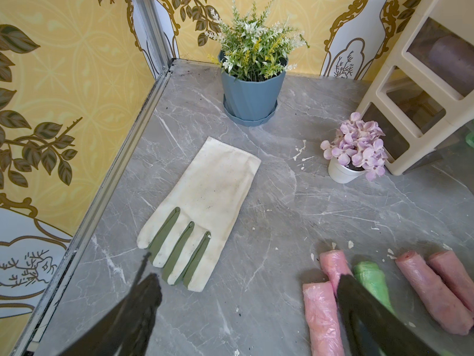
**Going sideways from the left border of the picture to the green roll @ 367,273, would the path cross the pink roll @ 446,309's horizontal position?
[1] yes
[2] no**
2

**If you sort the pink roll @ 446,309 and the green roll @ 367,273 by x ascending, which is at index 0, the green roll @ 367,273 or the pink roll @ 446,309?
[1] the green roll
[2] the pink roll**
1

